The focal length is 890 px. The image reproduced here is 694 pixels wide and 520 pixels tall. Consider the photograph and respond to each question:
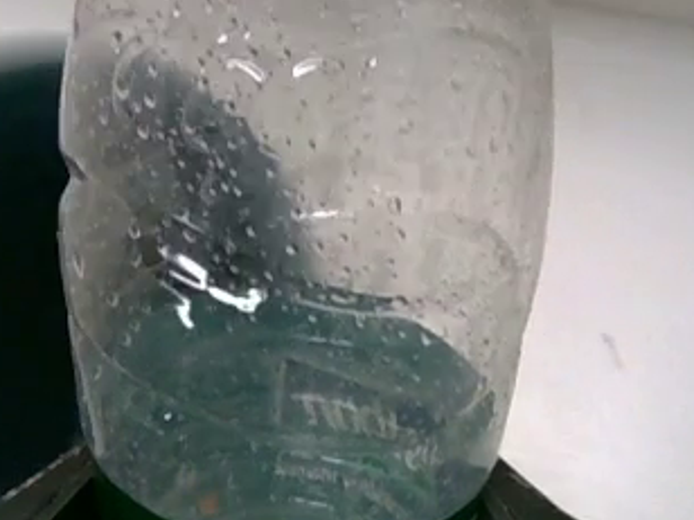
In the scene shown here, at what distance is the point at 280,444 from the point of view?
0.360 ft

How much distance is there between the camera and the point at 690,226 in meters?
0.532

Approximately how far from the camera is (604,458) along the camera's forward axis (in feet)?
1.590

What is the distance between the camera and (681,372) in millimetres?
497

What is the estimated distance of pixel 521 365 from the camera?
20.22 inches

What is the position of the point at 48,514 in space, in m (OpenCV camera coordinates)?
(-0.036, 0.031, 0.103)

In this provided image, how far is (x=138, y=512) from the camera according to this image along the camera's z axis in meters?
0.105

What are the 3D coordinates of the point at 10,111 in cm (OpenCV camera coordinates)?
(-14.0, -6.1, 37.3)

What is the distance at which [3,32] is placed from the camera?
26.73 inches

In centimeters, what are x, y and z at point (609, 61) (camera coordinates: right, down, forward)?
(16.8, -12.5, 58.5)

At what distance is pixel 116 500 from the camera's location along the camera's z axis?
0.110 metres

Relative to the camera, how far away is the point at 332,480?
0.106 m
